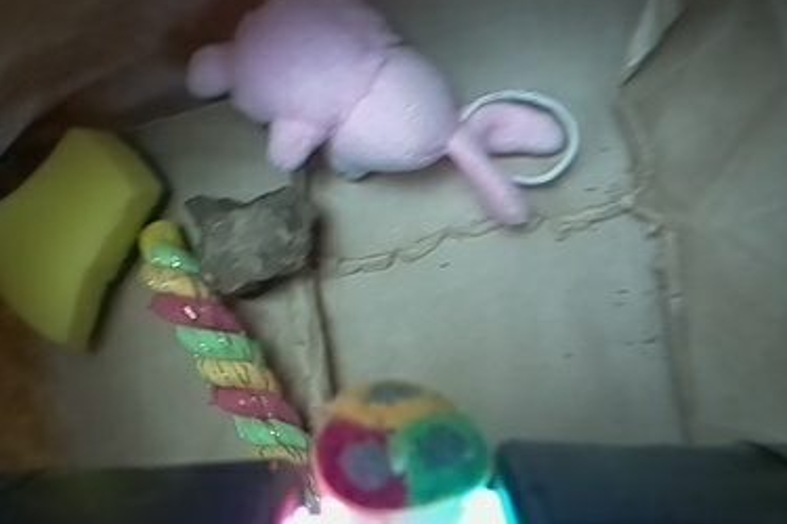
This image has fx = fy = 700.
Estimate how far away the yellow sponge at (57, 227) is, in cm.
21.1
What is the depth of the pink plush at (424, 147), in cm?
19.3
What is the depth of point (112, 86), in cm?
21.5
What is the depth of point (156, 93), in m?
0.218
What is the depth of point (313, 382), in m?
0.215
